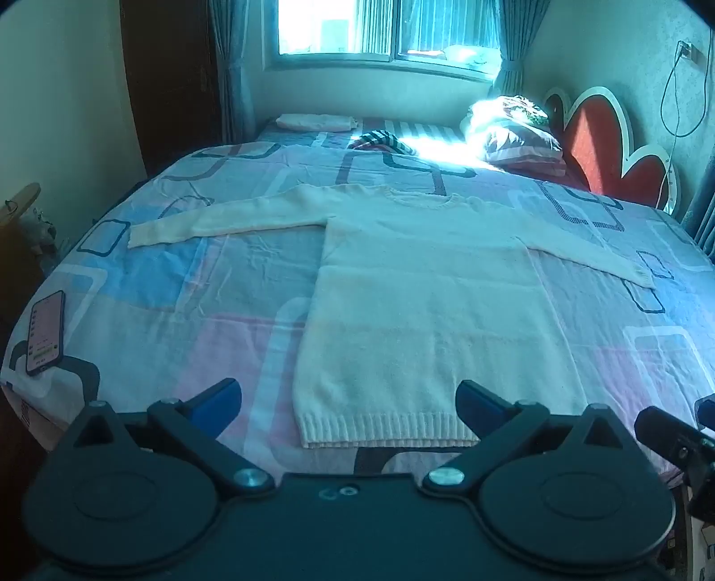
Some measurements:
is the surface at (452, 217) behind the surface at (493, 166) depth-wise
Reply YES or NO. Answer: NO
Which one is more distant from the lens: the surface at (621, 265) or the surface at (124, 160)? Answer: surface at (124, 160)
Depth of the surface at (388, 113) from the viewer, in mm? Just the number. Answer: 2092
From the camera, how far is the surface at (504, 260), in mm? Just the number. Answer: 539
For this image, determine the depth of the surface at (613, 294). Measure in mm. Just the number. Answer: 500
